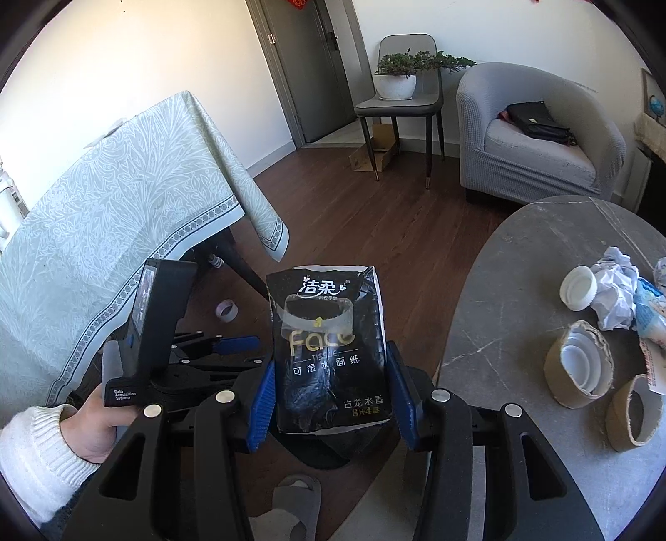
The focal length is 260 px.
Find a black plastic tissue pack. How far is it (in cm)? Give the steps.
Position in the image: (328, 350)
Edges: (273, 352), (384, 348)
Size in pixels = √((384 − 273)² + (352 − 348)²) = 111 px
Physical size ≈ 4.8 cm
Depth = focal length × physical size / size in pixels = 260 × 4.8 / 111 = 11.2 cm
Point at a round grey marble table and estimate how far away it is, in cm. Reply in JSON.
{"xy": [520, 291], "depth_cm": 14.2}
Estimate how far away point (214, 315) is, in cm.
93.1
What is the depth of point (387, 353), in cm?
10.6
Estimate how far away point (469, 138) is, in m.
0.742
